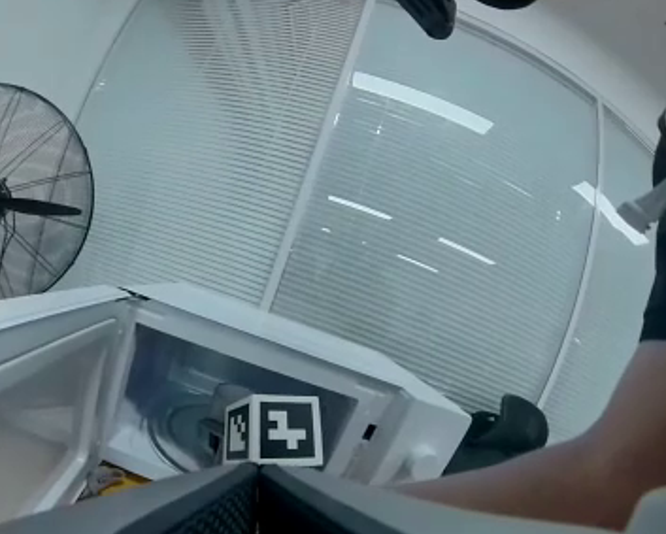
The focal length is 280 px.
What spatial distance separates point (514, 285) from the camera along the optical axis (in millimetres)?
979

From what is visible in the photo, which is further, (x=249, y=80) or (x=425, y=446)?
(x=249, y=80)

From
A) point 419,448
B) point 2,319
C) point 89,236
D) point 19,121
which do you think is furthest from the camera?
point 89,236

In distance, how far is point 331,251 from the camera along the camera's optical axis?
0.93 meters

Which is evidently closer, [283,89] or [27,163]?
[27,163]

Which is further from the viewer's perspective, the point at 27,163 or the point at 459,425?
the point at 27,163

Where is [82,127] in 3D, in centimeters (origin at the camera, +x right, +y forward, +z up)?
(-100.5, 89.9, 67.4)

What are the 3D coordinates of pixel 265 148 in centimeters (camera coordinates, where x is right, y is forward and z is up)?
(-21.5, 95.5, 41.4)

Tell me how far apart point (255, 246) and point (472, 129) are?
2.893ft

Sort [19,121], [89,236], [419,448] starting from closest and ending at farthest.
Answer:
[419,448], [19,121], [89,236]

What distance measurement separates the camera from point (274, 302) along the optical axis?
897mm

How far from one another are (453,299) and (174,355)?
33.67 inches

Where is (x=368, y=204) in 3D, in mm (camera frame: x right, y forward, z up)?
(117, 957, 201)

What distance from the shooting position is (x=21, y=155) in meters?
0.56

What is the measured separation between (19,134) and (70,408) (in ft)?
3.26

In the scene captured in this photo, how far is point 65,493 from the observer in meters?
0.14

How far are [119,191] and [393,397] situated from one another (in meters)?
1.13

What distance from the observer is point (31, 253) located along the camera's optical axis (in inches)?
25.28

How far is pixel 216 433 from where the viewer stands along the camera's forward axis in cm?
29.1

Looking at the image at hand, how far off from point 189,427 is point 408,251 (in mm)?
810

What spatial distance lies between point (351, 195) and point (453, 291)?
0.45m

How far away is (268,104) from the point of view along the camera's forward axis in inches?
38.36

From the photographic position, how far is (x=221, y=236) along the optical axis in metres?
0.91
